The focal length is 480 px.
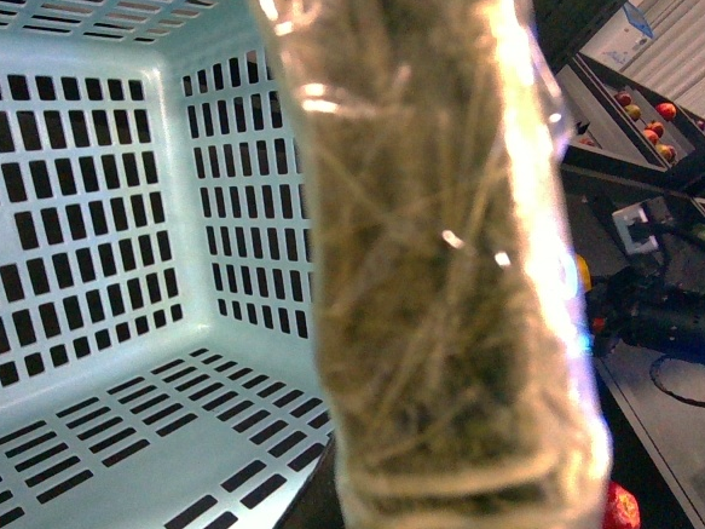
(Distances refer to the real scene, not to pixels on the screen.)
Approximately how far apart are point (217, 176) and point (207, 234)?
0.043 m

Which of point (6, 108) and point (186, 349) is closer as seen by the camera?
point (6, 108)

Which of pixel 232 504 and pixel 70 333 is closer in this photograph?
pixel 232 504

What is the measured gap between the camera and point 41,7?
0.700 feet

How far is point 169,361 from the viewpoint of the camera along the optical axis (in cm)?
31.4

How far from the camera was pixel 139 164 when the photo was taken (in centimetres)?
30.2

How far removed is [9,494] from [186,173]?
20.1 cm

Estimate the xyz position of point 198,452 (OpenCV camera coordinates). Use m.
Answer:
(-0.089, 0.109, 0.277)

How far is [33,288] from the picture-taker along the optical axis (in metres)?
0.260

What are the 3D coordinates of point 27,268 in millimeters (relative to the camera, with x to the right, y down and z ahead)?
(-176, 2, 256)

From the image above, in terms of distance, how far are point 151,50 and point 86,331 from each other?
178mm

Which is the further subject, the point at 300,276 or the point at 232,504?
the point at 300,276

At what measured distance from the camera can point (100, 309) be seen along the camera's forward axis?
0.967 ft

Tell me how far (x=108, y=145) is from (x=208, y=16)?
0.317 feet

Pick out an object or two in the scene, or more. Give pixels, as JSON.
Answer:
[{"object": "taped handle", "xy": [441, 274]}]

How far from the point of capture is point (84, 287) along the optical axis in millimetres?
282

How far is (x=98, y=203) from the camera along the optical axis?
0.941 feet

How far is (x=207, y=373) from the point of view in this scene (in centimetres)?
29.1
